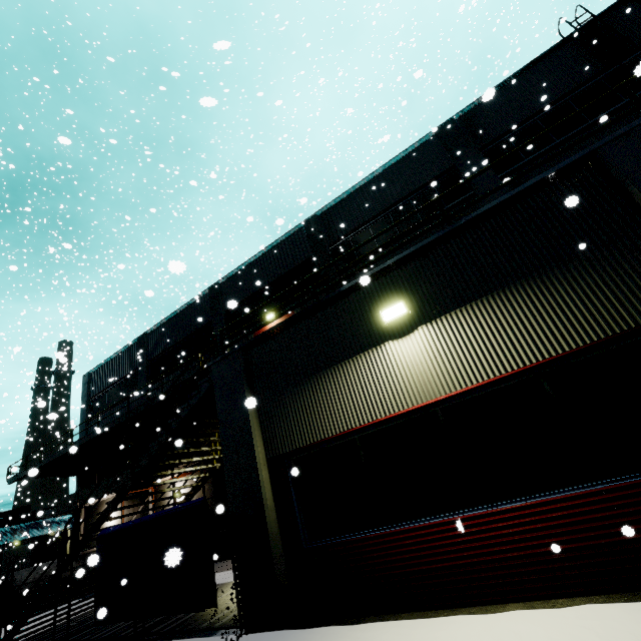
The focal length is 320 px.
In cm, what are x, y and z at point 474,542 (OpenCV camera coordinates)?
(208, 300, 434)

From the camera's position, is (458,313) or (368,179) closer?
(458,313)

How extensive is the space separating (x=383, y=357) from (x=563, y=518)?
312 cm

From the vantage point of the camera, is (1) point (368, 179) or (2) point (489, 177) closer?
(2) point (489, 177)

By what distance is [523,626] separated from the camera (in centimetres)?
321

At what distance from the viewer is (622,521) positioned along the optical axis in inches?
145

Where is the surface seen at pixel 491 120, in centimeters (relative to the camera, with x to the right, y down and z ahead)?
(757, -886, 1421)

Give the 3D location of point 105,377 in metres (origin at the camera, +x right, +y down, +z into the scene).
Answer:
(-17.48, 4.60, 26.08)

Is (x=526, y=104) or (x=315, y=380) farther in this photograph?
(x=526, y=104)

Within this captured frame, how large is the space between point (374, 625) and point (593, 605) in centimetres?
249

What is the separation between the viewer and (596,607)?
10.4 ft

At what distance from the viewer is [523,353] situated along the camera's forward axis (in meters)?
4.59

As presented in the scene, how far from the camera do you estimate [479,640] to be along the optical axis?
3213 mm

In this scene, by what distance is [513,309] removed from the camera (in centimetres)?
479

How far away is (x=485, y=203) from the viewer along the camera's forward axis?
13.2m

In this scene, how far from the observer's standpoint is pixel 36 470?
6.76m

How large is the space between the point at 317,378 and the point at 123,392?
78.1 ft

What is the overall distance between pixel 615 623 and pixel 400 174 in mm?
16567

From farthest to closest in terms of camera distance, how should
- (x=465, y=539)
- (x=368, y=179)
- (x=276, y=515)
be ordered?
(x=368, y=179), (x=276, y=515), (x=465, y=539)

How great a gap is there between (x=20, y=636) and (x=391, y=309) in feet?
53.2

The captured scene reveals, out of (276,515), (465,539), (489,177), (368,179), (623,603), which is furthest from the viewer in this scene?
(368,179)

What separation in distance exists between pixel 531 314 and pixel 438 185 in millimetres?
12224

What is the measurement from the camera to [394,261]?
573cm
